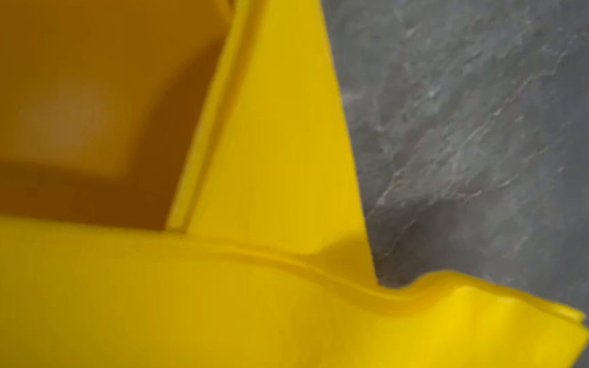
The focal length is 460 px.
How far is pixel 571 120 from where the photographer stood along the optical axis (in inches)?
5.30

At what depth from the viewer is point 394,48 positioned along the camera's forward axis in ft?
0.314

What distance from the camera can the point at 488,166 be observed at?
0.383 ft

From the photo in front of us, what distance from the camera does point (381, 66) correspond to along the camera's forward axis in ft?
0.309

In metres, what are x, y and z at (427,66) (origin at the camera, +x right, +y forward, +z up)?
(0.029, 0.101, 0.023)

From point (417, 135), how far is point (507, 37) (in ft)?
0.115

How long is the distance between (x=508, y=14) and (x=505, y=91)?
1.6cm

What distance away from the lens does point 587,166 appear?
144mm

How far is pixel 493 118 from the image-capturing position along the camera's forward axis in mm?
115

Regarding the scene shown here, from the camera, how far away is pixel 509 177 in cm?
12.2

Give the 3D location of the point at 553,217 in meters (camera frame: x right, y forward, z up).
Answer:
(0.080, 0.137, -0.010)

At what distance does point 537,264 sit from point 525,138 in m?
0.039

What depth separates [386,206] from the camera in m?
0.100

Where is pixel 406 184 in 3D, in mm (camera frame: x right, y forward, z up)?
(25, 102, -1)

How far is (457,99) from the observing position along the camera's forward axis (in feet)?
0.352
